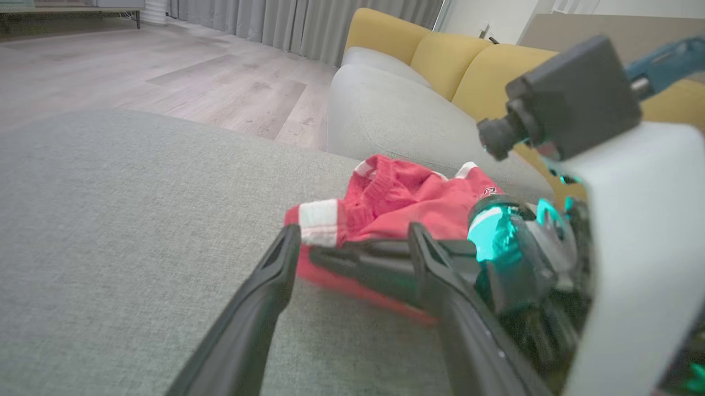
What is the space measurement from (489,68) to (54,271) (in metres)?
1.53

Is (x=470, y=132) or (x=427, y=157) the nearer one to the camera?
(x=427, y=157)

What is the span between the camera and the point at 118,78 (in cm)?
125.3

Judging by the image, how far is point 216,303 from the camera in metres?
0.15

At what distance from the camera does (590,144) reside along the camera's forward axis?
3.04 inches

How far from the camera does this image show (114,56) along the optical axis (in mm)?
1463

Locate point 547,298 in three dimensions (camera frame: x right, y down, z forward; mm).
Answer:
(82, 37, 110)

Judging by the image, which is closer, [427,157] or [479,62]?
[427,157]

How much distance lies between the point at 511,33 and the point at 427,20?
179.7cm

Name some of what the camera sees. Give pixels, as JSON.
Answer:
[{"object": "garment", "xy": [407, 198]}]

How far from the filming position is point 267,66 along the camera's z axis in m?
2.25

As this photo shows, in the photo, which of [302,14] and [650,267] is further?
[302,14]

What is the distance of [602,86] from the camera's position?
0.07m

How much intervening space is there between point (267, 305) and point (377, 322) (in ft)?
0.39

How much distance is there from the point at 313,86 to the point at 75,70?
4.695 feet

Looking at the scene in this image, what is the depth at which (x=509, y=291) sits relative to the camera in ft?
0.38

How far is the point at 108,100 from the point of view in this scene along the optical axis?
1.06m

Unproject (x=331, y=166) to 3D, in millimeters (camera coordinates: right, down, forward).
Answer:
(-27, -55, 340)
